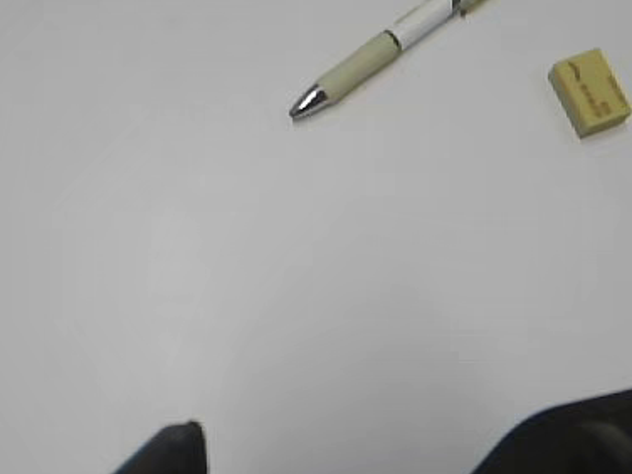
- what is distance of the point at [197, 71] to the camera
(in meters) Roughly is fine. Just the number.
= 0.35
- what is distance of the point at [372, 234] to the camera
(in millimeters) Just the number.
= 326
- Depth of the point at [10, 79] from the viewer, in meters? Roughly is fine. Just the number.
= 0.34
